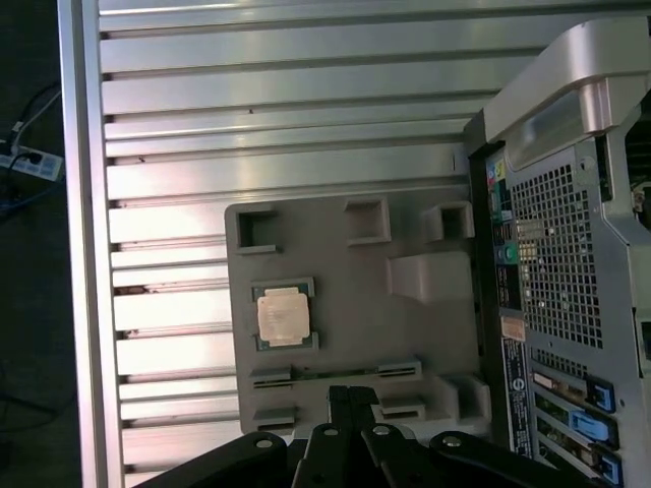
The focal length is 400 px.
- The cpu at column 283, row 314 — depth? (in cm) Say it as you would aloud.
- thirty-four centimetres
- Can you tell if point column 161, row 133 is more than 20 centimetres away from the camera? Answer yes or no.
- yes
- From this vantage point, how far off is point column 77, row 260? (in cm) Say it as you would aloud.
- thirty-six centimetres
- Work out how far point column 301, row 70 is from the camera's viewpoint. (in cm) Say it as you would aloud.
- thirty-seven centimetres
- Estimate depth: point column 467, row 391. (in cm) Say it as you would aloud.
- thirty-four centimetres
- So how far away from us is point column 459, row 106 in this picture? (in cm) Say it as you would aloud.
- thirty-eight centimetres
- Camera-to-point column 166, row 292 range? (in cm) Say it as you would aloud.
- thirty-six centimetres
